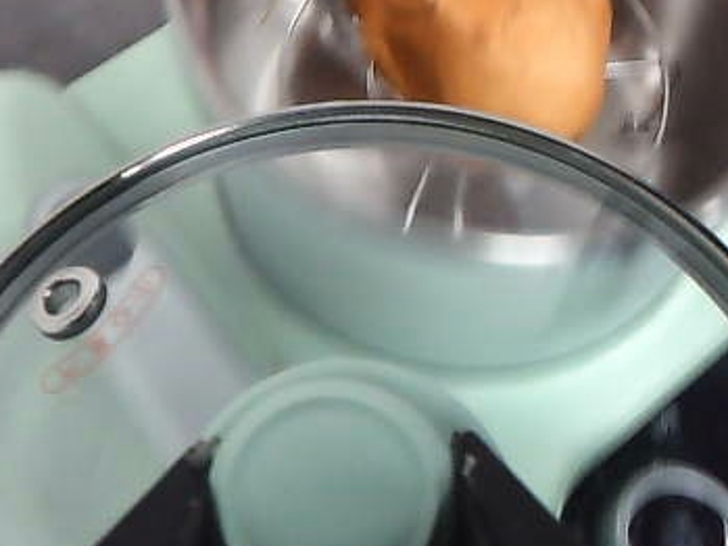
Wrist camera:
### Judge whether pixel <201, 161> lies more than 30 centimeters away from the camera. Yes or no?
No

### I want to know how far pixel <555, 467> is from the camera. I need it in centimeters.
It's about 25.8 centimeters away.

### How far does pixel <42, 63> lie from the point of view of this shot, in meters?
It's roughly 0.372 meters from the lens.

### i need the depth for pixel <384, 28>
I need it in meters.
Roughly 0.239 meters.

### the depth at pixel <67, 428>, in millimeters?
Looks like 173 millimeters.

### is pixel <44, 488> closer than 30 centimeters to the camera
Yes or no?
Yes

